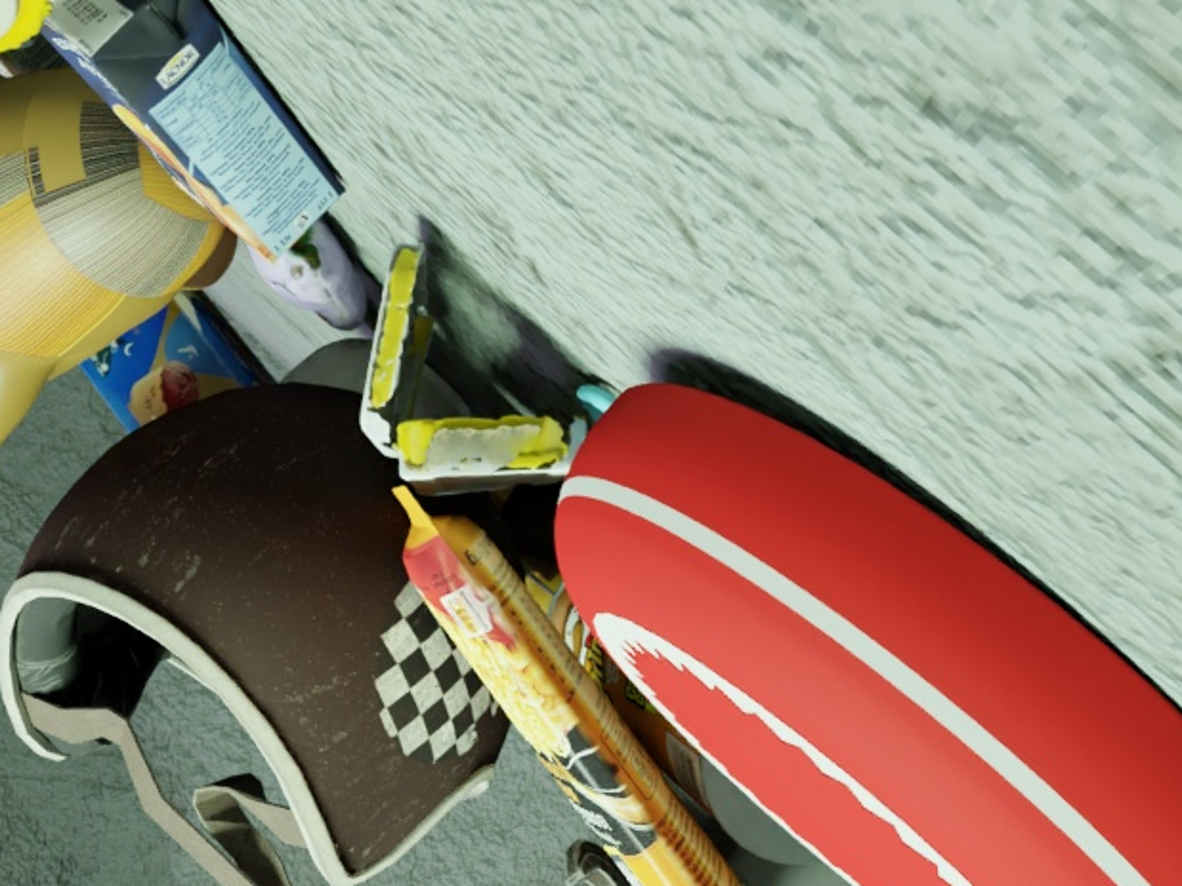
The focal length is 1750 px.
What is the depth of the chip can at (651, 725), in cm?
69.9
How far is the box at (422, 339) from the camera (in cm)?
63.6
